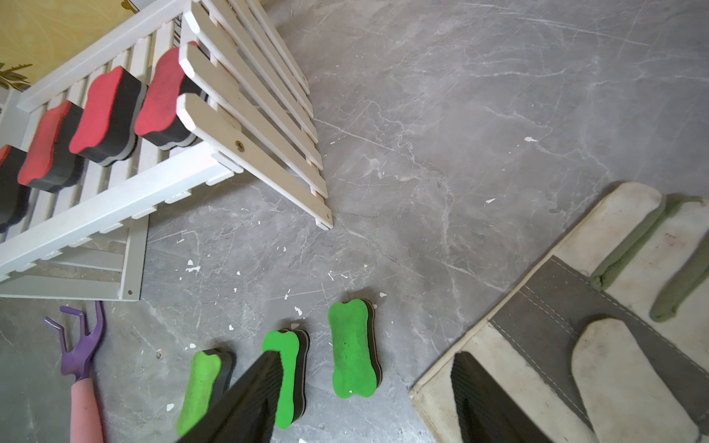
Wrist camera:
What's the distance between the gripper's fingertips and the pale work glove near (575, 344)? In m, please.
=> About 0.179 m.
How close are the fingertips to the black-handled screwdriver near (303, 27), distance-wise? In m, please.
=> No black-handled screwdriver in view, so I can't say.
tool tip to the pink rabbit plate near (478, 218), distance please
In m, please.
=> I can't see the pink rabbit plate here.
